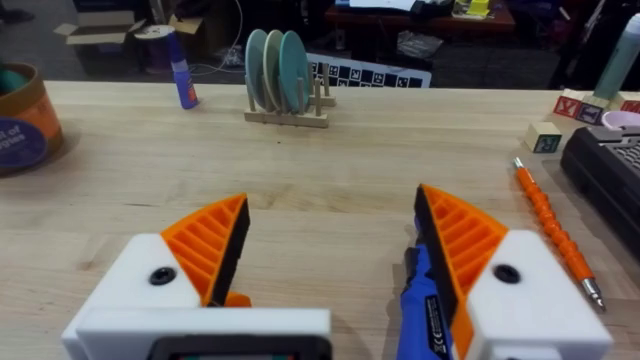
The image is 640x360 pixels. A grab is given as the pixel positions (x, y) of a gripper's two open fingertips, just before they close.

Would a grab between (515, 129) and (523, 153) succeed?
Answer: No

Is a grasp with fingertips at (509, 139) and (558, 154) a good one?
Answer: No

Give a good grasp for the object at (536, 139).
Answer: [[516, 134], [565, 148]]

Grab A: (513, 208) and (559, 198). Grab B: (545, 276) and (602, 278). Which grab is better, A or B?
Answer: A

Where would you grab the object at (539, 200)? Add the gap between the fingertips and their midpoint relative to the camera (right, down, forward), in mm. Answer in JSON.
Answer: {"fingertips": [[528, 218], [562, 219]], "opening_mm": 36, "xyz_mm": [236, 48, 390]}

